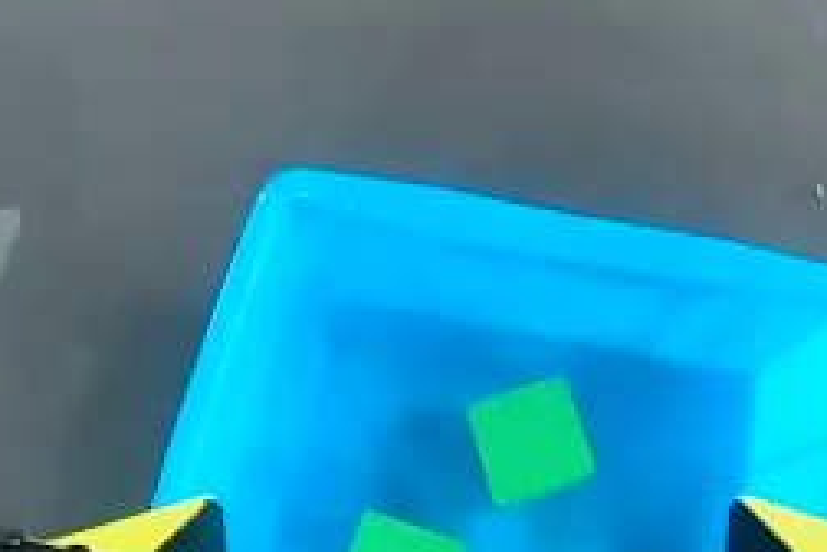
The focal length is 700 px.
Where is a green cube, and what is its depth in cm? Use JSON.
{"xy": [526, 428], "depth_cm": 18.8}
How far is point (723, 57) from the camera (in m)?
0.288
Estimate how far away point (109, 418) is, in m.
0.223
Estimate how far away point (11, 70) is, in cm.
29.5
